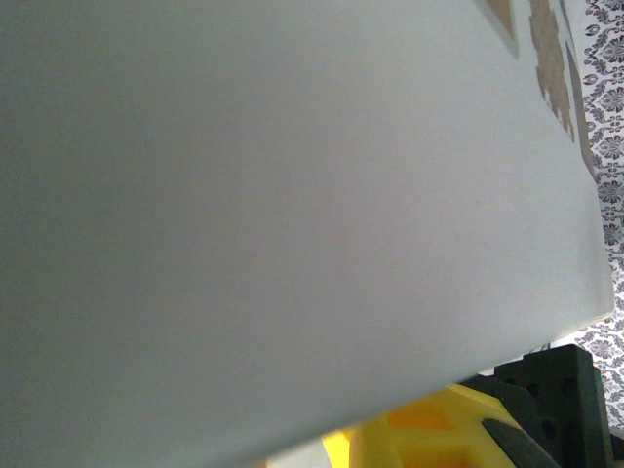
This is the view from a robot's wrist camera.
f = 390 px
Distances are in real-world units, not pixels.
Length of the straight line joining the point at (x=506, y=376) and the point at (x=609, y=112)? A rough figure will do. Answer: approx 51cm
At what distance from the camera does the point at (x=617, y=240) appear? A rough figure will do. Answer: Maybe 52cm.
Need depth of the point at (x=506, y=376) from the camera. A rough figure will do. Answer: I'd estimate 16cm.
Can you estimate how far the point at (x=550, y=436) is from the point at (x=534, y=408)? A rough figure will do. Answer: Straight line: 1cm.
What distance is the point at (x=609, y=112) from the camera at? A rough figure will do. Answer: Estimated at 49cm.
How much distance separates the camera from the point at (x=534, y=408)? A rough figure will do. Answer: 14cm or so.
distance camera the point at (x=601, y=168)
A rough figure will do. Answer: Somewhere near 51cm.
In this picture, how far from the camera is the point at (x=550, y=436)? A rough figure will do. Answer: Somewhere near 14cm.
